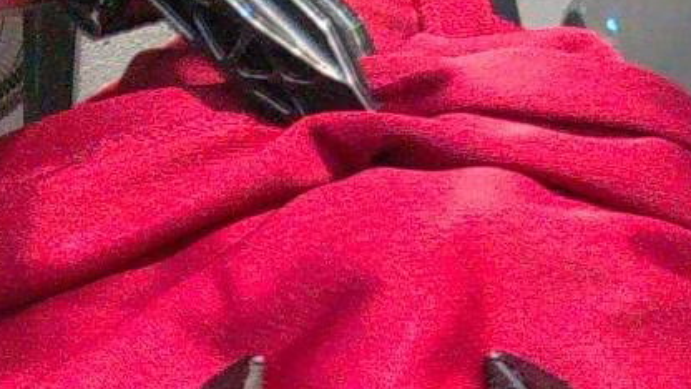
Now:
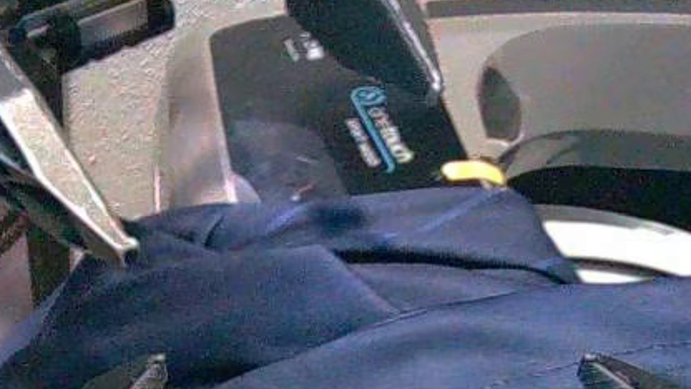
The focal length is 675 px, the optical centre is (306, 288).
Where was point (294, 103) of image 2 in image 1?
hidden
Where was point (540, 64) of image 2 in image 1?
[625, 13]
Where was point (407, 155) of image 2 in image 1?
hidden
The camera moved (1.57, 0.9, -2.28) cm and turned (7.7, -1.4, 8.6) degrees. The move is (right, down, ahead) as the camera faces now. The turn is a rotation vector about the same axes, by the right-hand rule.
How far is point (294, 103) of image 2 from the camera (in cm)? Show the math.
Match in image 1: hidden, so can't triangulate
Depth by eye ~ 24.9 cm
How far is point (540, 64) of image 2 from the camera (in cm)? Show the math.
Match in image 1: (625, 13)
Lens distortion: small
Corrected for the turn = (625, 13) rotated by (-7.7, 1.4, -8.6) degrees = (593, 68)
Parallax in x = 593 - 540 = 53 px
Pixels from centre = 593 - 306 = 287 px
Depth = (focal length * move right - pixels from centre * move ahead) / parallax = (675 * 1.57 - 287 * (-2.28)) / 53 = (1059.75 - (-654.36)) / 53 = 1714.11 / 53 = 32.3 cm
